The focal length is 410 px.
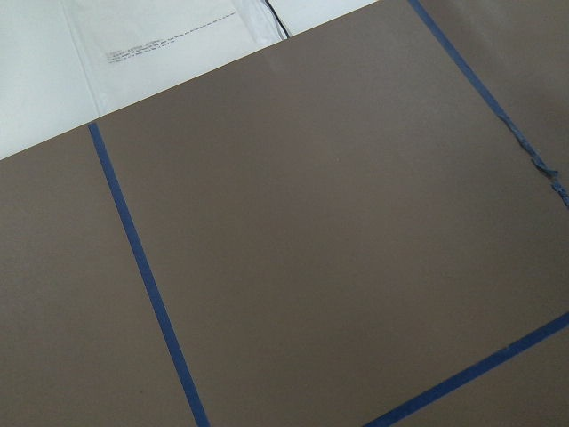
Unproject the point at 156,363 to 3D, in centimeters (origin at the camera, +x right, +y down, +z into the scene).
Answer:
(-11.6, 13.3, 37.4)

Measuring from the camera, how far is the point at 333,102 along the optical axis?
456 mm

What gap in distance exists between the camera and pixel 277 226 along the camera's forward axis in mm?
412

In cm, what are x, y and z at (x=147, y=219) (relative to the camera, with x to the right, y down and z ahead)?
(-14.0, 0.3, 42.0)

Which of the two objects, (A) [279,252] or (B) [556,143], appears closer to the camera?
(A) [279,252]

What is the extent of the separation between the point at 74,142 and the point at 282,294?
282mm

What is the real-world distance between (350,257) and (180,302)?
16.7cm

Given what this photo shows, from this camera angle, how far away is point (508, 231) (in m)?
0.401

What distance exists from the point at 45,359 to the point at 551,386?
0.451m

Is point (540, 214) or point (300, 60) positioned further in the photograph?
point (300, 60)

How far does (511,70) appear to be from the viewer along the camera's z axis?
460 mm

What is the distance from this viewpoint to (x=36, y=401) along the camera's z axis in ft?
1.204

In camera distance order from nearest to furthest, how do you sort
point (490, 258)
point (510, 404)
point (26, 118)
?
1. point (510, 404)
2. point (490, 258)
3. point (26, 118)

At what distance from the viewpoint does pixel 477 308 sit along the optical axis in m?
0.379

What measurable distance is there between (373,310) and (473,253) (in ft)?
0.365

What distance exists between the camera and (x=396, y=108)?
45.1cm

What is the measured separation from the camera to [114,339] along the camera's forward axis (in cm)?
38.2

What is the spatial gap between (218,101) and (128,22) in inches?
11.27

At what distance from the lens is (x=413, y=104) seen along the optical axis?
452 mm

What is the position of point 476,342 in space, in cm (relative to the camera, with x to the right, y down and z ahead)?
(17.1, 11.3, 36.9)

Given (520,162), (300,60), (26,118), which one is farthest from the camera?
(26,118)

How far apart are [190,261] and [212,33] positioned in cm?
38.1

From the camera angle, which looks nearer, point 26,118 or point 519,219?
point 519,219
